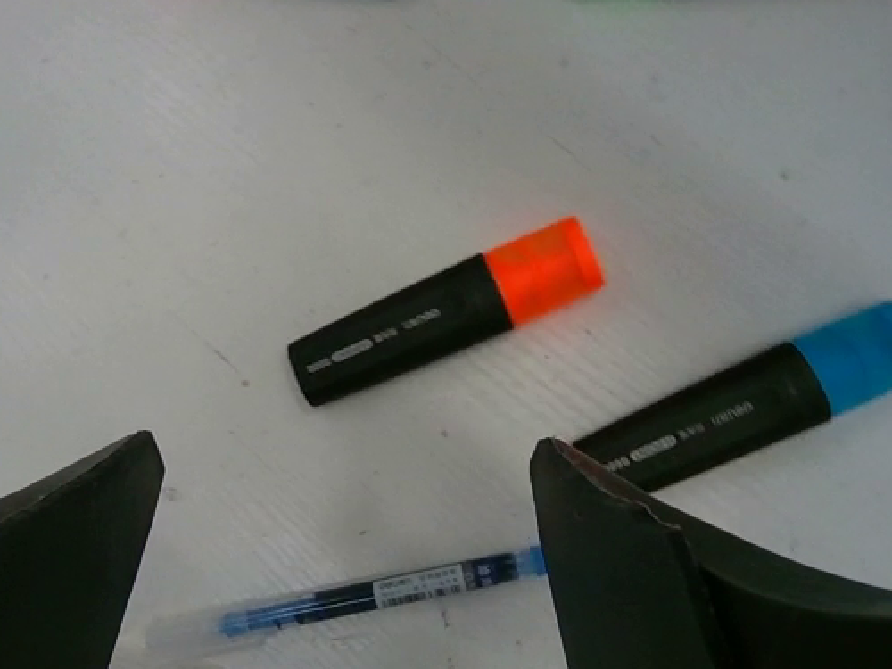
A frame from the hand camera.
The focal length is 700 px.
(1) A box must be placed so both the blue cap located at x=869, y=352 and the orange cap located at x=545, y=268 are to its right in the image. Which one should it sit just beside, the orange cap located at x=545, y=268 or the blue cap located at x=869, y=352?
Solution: the orange cap
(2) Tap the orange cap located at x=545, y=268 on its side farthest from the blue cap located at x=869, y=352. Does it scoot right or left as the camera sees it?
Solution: right
